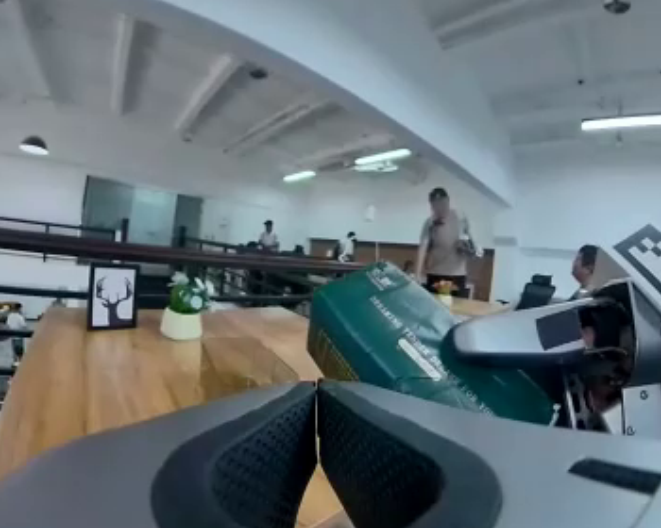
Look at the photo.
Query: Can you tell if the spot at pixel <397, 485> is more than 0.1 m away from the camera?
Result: No.
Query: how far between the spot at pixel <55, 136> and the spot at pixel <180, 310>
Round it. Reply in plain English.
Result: Roughly 6.0 m.
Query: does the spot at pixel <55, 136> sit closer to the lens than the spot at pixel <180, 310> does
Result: No.
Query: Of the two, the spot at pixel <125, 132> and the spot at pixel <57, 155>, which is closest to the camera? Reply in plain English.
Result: Going with the spot at pixel <57, 155>.
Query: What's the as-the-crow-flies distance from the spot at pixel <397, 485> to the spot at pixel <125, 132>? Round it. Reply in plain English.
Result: Just about 6.6 m.
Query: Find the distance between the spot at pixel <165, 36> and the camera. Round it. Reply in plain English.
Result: 2.7 m, roughly.
